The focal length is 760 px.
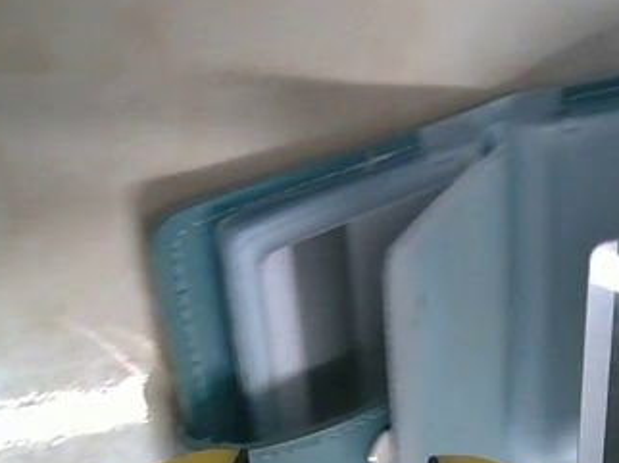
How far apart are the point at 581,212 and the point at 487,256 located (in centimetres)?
3.1

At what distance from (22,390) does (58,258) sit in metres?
0.023

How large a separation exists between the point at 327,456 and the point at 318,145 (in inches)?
2.26

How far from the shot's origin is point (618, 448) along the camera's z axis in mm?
167

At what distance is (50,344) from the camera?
124 millimetres

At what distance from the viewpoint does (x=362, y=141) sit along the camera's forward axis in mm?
149

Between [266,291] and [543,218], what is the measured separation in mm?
73

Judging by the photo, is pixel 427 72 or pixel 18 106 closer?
pixel 18 106

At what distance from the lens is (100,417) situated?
13.4cm

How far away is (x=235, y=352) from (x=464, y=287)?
47mm

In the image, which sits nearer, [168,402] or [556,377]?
[168,402]

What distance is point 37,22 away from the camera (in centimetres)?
10.8

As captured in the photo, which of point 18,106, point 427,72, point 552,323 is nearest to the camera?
point 18,106

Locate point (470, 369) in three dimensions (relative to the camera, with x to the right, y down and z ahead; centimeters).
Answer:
(3.4, 2.9, 15.8)

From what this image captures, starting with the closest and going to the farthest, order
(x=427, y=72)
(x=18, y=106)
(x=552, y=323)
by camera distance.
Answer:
(x=18, y=106) < (x=427, y=72) < (x=552, y=323)

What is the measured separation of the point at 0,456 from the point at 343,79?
3.46 inches

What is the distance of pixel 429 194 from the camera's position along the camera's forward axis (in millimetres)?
148

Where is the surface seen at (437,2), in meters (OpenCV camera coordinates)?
(0.026, -0.046, 0.149)

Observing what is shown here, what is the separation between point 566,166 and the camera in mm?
166

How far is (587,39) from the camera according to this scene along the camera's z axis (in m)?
0.179

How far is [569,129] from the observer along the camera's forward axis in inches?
6.44

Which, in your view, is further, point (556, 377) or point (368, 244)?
point (556, 377)

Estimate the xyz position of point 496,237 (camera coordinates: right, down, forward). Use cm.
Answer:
(4.0, 0.1, 16.2)
